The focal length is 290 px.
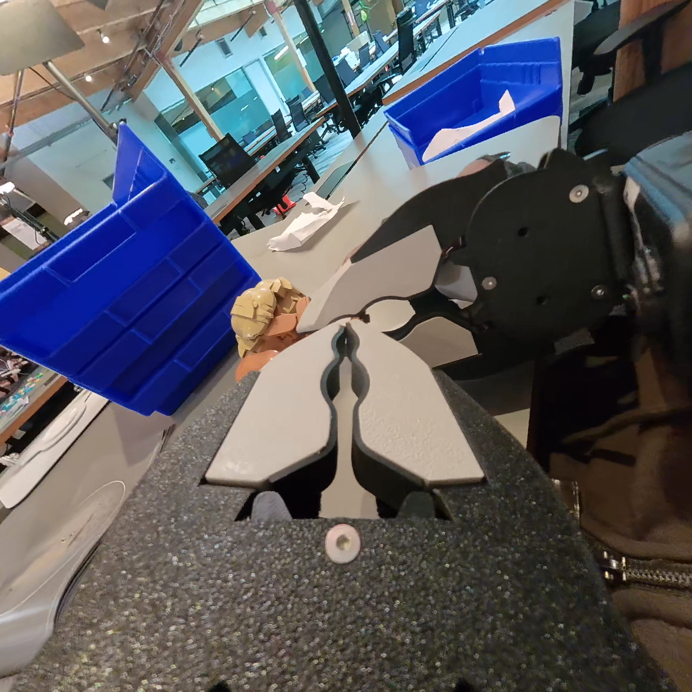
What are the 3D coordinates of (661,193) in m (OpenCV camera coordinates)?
(0.068, -0.033, 0.063)

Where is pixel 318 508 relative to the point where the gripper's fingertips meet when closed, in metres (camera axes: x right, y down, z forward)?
(-0.016, 0.109, 0.033)

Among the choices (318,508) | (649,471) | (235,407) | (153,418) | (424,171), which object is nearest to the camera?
(235,407)

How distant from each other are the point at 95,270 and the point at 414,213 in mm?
286

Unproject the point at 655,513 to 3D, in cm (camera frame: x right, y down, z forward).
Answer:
(11.0, 6.0, 10.3)

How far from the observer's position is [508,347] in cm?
14.0

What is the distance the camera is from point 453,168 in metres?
0.396

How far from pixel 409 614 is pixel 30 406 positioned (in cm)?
185.1

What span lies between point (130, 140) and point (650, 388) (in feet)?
1.436

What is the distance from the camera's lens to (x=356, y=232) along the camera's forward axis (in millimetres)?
423

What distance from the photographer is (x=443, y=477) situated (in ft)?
0.210

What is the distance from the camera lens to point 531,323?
0.130 m

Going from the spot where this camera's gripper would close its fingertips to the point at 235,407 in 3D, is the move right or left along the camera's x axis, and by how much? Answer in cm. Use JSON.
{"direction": "left", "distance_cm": 3.0}

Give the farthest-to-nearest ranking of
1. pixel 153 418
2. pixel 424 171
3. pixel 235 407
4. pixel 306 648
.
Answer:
pixel 424 171 → pixel 153 418 → pixel 235 407 → pixel 306 648

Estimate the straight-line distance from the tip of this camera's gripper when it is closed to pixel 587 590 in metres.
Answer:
0.116

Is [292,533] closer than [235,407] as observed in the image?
Yes

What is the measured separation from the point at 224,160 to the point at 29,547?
11.417ft

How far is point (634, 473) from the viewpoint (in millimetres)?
122

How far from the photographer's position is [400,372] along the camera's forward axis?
0.310 feet

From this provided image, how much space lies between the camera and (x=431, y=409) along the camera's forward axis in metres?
0.081

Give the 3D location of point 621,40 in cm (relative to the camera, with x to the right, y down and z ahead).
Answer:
(82.0, -91.0, 86.4)

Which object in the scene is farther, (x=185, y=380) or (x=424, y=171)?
(x=424, y=171)

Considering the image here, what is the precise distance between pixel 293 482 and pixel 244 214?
239.0cm

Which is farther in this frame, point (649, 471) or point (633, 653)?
point (649, 471)

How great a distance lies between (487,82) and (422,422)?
31.05 inches

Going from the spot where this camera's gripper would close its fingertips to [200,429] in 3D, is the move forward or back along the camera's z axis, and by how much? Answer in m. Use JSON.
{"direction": "back", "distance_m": 0.068}

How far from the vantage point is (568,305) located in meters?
0.123
